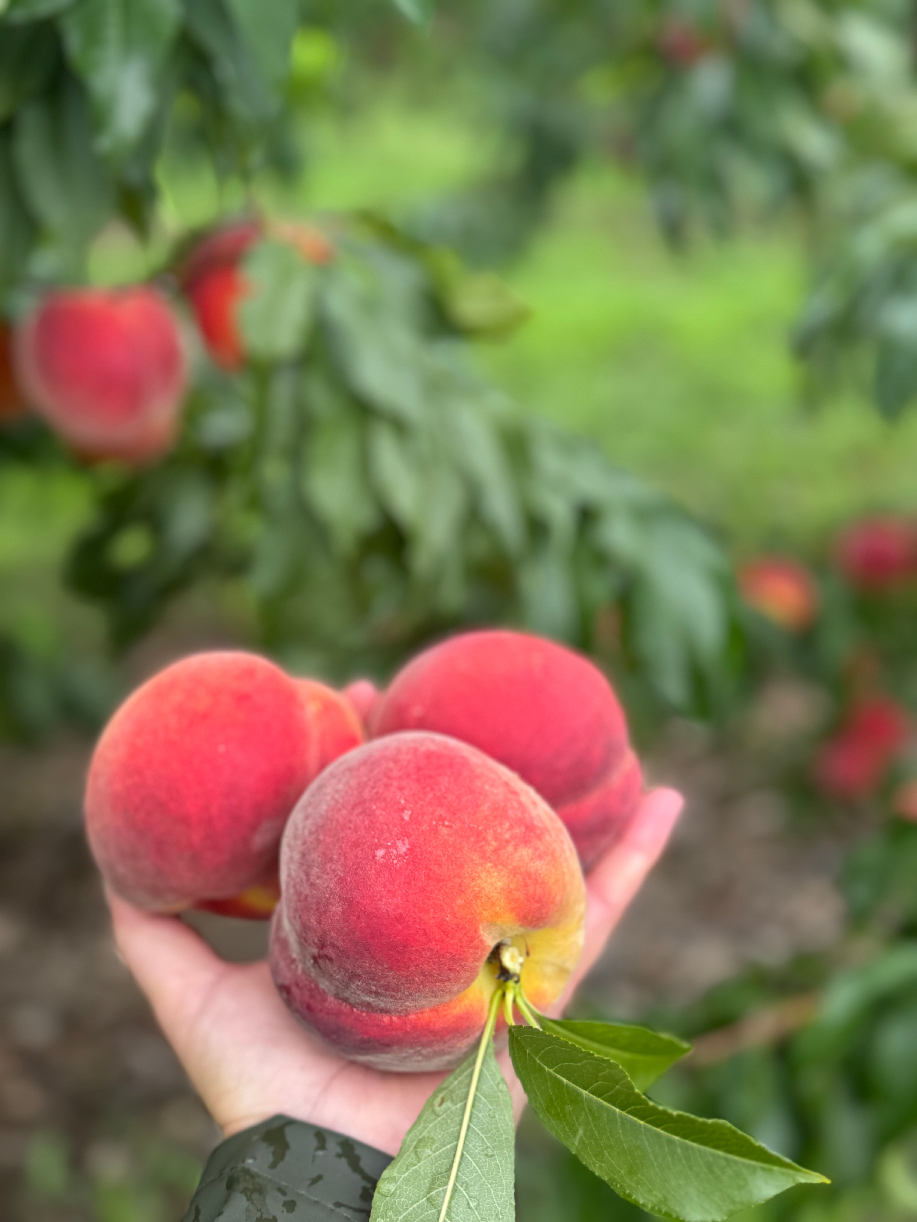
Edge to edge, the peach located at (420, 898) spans 8 centimeters.
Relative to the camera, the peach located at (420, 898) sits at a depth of 42 centimeters.
